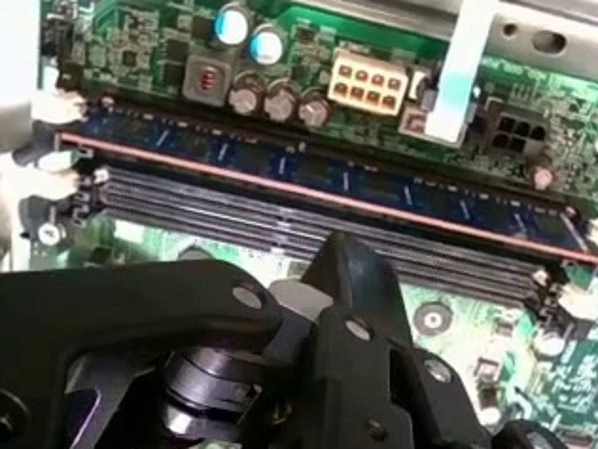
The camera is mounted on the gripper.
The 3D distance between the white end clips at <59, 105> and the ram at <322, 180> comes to 6.8 cm.
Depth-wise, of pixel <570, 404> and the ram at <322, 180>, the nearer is the ram at <322, 180>.
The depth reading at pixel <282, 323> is 12.3 cm.
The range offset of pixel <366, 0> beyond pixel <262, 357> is 9.1 cm.
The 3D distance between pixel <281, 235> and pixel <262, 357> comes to 10.5 cm.
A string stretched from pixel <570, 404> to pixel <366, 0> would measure 14.5 cm.
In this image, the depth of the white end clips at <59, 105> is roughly 19.2 cm.
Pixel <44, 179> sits 20.0 cm from the camera.
